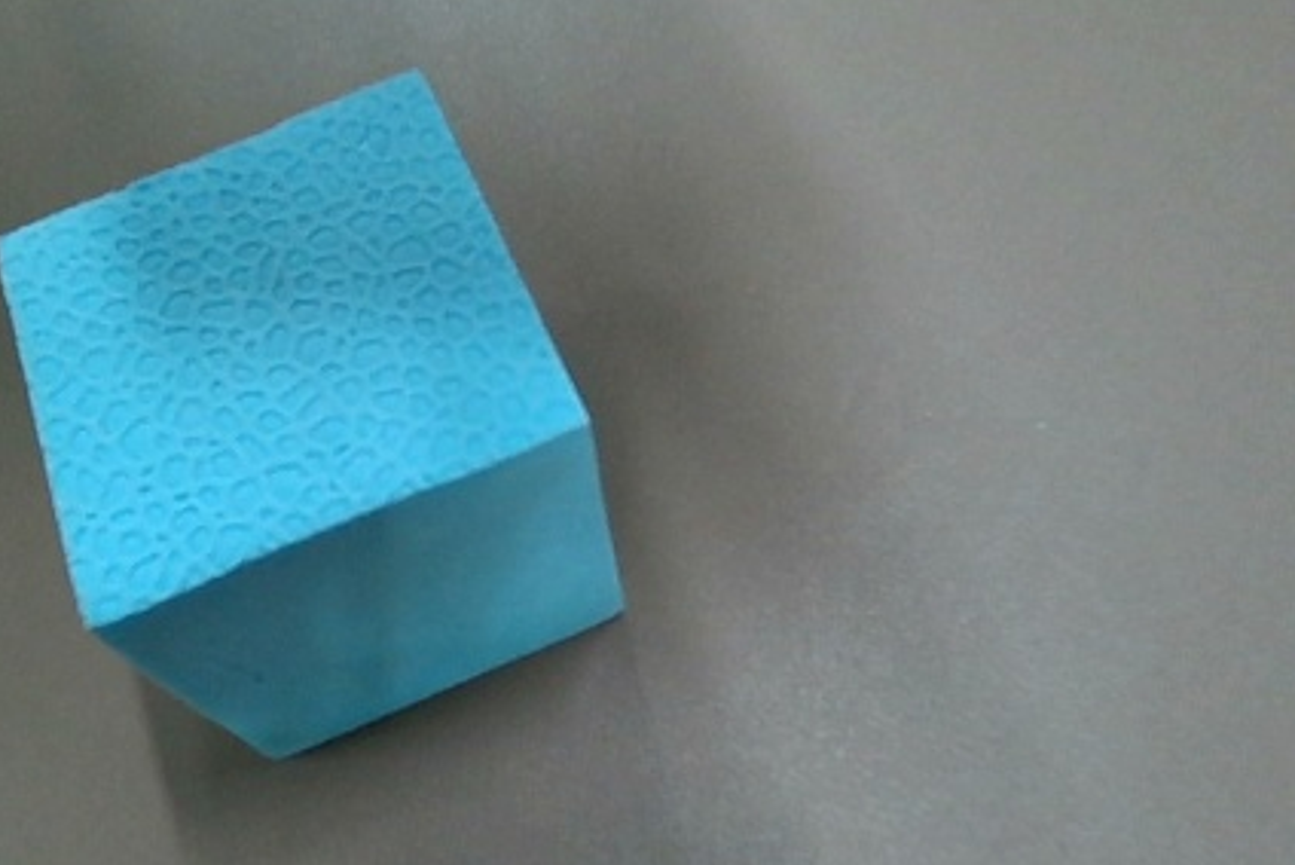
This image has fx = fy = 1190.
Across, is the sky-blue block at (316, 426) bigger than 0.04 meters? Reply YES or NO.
YES.
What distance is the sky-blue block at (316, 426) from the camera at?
Maybe 0.137 meters.
